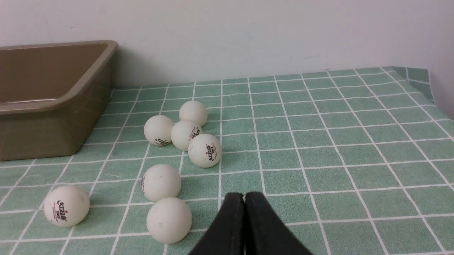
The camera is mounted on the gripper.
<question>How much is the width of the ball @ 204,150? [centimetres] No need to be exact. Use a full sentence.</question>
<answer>The breadth of the ball @ 204,150 is about 4 centimetres.</answer>
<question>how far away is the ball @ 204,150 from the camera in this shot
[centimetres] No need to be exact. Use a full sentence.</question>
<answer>Relative to the camera, the ball @ 204,150 sits at a depth of 36 centimetres.</answer>
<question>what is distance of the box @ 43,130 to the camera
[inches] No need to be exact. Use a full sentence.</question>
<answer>Looking through the camera, the box @ 43,130 is about 15 inches away.</answer>
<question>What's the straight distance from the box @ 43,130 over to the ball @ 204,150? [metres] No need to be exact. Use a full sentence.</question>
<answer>Taking depth into account, the box @ 43,130 and the ball @ 204,150 are 0.20 metres apart.</answer>
